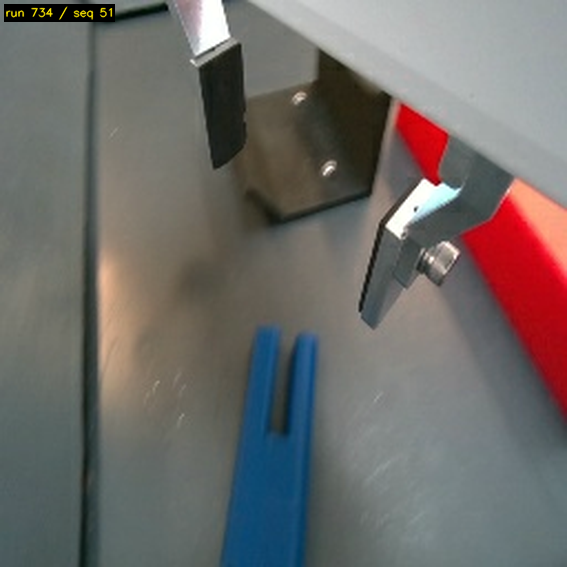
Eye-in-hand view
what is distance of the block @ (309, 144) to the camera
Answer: 30.0 centimeters
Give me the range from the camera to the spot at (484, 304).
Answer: 23.7 centimeters
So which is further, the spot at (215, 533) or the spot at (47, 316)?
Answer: the spot at (47, 316)
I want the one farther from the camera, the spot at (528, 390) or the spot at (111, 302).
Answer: the spot at (111, 302)
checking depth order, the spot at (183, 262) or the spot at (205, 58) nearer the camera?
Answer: the spot at (205, 58)
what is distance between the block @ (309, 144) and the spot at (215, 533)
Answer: 23.1 centimeters
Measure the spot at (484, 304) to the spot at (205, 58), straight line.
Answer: 21.3 centimeters
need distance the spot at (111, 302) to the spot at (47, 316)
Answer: 4.1 centimeters
